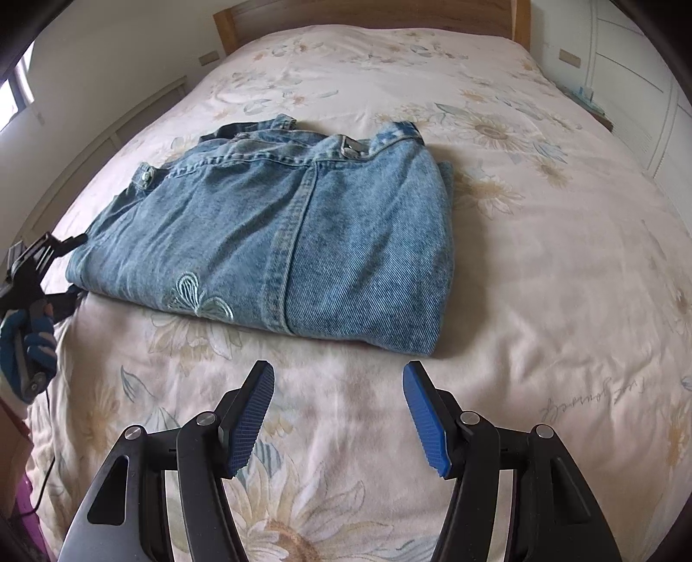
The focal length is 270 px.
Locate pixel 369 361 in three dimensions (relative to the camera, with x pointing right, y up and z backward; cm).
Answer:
(1.7, -4.0, -15.9)

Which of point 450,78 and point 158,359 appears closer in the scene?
point 158,359

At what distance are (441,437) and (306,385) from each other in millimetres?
103

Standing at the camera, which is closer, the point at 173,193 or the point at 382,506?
the point at 382,506

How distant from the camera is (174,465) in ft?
0.189

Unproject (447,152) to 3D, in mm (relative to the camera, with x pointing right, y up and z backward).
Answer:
(124, 167, -262)

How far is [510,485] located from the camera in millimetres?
103

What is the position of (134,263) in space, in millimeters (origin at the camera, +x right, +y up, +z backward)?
(-195, 31, -195)

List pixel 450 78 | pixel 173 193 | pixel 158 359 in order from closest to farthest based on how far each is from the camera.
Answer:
pixel 158 359 → pixel 173 193 → pixel 450 78

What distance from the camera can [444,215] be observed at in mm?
176

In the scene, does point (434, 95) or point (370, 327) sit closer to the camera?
point (370, 327)

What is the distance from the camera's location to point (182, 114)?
616mm

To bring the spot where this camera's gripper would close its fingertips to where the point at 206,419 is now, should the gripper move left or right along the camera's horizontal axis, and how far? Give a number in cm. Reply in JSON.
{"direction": "left", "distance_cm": 4.4}

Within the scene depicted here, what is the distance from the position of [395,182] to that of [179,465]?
0.226m

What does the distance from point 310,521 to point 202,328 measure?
15.6cm

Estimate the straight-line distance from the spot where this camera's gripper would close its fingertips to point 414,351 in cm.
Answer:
4.6

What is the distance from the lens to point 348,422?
14.1 cm

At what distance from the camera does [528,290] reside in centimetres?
16.4

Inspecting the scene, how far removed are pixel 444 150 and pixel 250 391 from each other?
1.029 ft

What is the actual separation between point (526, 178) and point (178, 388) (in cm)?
39.2

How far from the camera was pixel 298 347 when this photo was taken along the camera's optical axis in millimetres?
170

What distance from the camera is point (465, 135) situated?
282 millimetres

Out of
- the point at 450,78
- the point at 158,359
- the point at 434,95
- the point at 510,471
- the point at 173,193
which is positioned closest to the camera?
the point at 510,471

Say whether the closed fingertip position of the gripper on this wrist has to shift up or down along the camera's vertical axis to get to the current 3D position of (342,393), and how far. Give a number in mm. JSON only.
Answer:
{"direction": "down", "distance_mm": 21}

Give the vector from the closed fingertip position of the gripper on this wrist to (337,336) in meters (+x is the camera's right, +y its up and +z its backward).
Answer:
(-0.003, 0.012, -0.026)

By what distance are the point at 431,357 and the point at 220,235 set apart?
178 mm

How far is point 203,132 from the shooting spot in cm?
43.9
